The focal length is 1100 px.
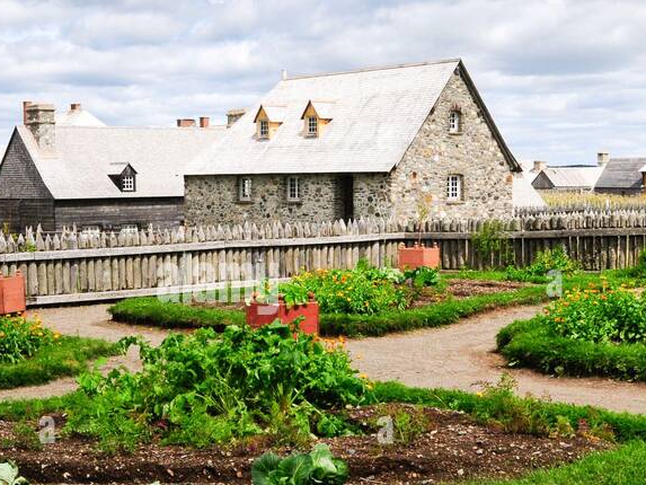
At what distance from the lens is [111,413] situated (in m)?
8.84

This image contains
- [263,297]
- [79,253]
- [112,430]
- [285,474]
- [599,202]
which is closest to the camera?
[285,474]

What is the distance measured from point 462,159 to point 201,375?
28909mm

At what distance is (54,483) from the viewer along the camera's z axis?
772cm

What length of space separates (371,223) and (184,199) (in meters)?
17.4

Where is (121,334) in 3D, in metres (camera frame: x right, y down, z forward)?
(-3.22, 1.46, 17.38)

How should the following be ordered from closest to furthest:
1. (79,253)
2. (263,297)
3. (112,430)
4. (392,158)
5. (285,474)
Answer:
(285,474)
(112,430)
(263,297)
(79,253)
(392,158)

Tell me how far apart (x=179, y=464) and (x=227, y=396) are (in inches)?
43.0

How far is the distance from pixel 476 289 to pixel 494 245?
19.6 feet

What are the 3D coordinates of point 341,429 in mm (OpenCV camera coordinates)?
(152, 1556, 9183)

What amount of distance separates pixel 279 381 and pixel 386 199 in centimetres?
2538

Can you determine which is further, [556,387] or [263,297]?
[263,297]

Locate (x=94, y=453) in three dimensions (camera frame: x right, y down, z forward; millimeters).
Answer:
(-1738, 1604, 8202)

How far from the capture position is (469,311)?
60.9ft

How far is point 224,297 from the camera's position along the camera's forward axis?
2086cm

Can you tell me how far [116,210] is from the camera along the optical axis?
45.2 metres

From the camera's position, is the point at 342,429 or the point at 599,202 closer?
the point at 342,429

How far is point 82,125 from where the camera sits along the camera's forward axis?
49.0 m

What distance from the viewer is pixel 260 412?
905cm

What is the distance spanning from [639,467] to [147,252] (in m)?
16.2

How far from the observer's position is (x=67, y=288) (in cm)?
2209

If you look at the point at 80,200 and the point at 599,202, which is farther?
the point at 599,202

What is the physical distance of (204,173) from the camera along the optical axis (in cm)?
3973
